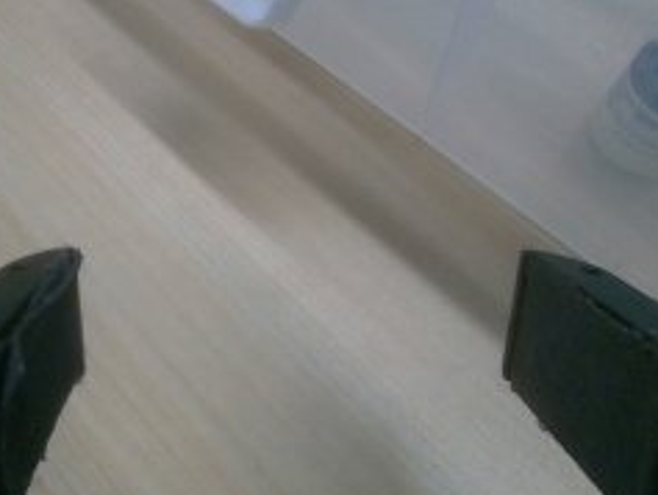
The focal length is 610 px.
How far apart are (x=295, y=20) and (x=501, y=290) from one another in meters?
0.11

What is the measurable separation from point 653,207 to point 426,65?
7.8cm

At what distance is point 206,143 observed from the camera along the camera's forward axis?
7.21 inches

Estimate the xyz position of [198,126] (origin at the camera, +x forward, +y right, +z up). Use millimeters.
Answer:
(186, -41, 38)

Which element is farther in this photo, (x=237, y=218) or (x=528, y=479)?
(x=237, y=218)

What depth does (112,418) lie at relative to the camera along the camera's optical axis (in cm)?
14.6

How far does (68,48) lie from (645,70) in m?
0.17

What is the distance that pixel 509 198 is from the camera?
18.2 cm

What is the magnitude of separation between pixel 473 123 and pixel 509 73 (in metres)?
0.02

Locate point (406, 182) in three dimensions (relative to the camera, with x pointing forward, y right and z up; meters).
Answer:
(0.182, 0.022, 0.019)

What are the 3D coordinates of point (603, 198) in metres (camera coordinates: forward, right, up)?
(0.184, 0.077, 0.014)

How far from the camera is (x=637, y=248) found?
0.584 ft

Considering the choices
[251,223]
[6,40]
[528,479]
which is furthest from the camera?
[6,40]

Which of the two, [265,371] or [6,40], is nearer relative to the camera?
[265,371]

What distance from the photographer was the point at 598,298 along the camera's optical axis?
86 mm

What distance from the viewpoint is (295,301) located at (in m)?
0.16

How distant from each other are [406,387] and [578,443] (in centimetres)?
7.1

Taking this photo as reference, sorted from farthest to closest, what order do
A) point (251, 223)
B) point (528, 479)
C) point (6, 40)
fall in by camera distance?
1. point (6, 40)
2. point (251, 223)
3. point (528, 479)

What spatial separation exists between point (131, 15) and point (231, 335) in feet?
0.40

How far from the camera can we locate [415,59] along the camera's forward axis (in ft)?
0.66

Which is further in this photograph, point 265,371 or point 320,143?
point 320,143

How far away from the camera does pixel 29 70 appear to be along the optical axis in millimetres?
190

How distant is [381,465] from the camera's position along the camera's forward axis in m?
0.15
